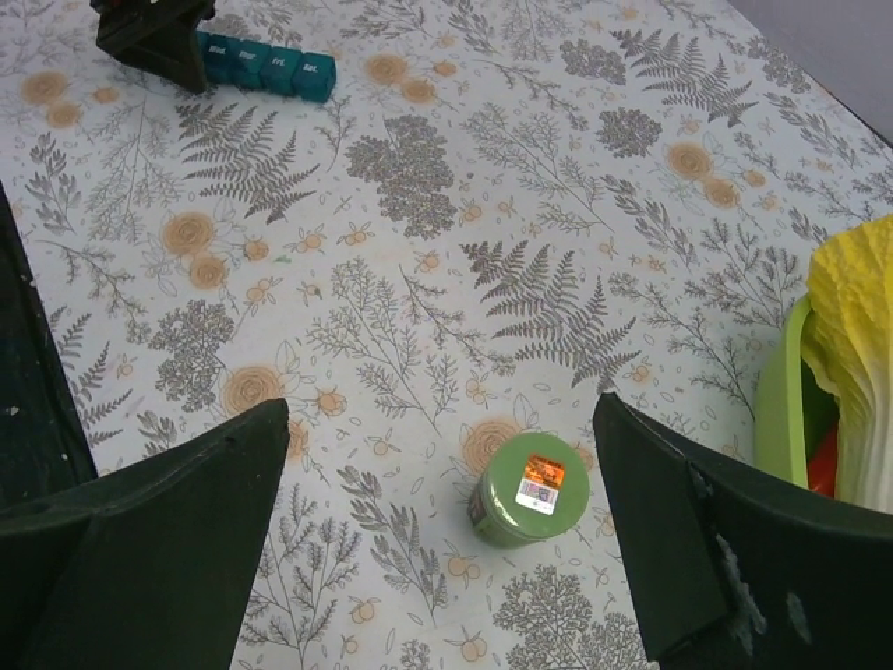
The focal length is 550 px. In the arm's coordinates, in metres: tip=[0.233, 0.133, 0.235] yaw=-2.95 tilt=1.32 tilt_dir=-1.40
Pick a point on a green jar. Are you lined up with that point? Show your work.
Green jar: pixel (532, 492)
Going straight down, the gripper lands at: (427, 520)
Error right in the image ≈ 0.048 m
Error up in the image ≈ -0.001 m
Image right, in the arm's axes = (cos(yaw), sin(yaw)) = (cos(-2.95), sin(-2.95)) = (-0.982, -0.190)
Image up, in the arm's axes = (-sin(yaw), cos(yaw)) = (0.190, -0.982)
Move = error right × image right + error up × image up = 0.048 × (-0.982, -0.190) + (-0.001) × (0.190, -0.982) = (-0.047, -0.008) m
Target = tip + move = (0.233, 0.133) + (-0.047, -0.008) = (0.186, 0.125) m
Distance to move = √((-0.047)² + (-0.008)²) = 0.048 m
Lined up (within 0.02 m)? 0.048 ≥ 0.02, so no
